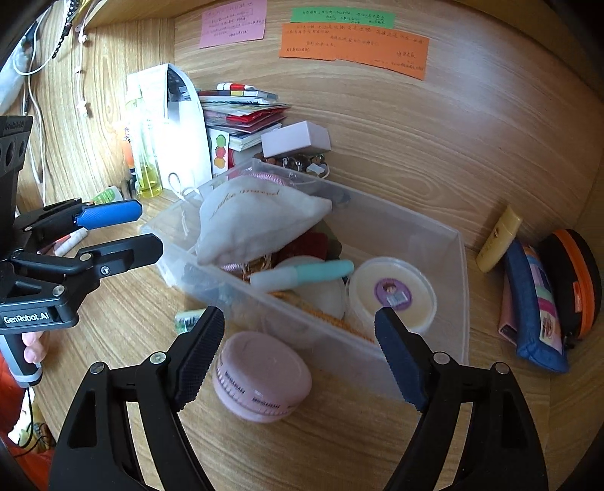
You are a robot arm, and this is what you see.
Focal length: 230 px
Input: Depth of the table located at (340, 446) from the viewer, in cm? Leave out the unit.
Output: 12.6
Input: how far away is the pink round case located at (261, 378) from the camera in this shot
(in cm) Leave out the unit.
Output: 11.4
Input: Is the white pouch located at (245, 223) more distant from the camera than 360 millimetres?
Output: nope
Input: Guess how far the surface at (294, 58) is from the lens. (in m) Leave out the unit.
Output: 0.259
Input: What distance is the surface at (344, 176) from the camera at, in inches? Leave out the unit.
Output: 13.6
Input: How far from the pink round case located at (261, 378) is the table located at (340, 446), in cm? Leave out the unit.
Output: 9.0
